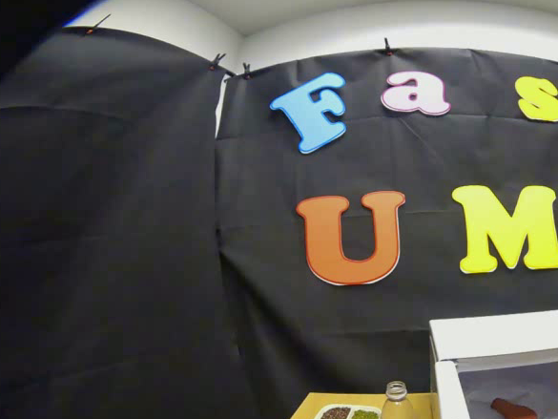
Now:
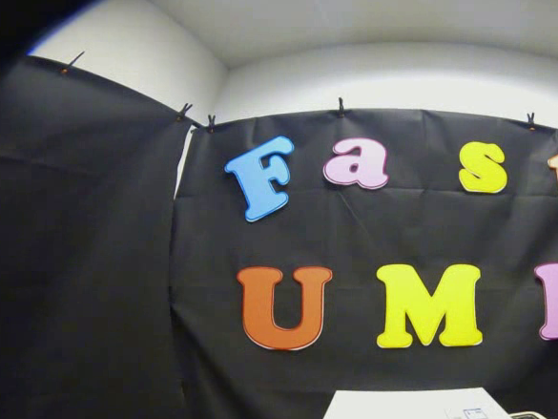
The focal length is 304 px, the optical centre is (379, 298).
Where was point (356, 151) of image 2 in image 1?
[411, 82]
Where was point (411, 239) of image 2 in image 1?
[483, 160]
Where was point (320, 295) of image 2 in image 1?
[393, 220]
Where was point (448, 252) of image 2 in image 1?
[521, 174]
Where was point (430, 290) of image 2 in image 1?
[509, 211]
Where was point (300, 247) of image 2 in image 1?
[365, 175]
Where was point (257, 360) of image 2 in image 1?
[324, 300]
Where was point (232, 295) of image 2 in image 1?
[290, 232]
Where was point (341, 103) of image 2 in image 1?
[386, 43]
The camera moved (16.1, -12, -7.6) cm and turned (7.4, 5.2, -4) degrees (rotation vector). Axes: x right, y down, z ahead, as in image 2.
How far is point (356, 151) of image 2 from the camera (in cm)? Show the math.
In image 1: (411, 82)
Lens distortion: too large to triangulate
Depth ≈ 95.7 cm
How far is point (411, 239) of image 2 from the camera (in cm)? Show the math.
In image 1: (483, 160)
Lens distortion: too large to triangulate
Depth ≈ 94.4 cm
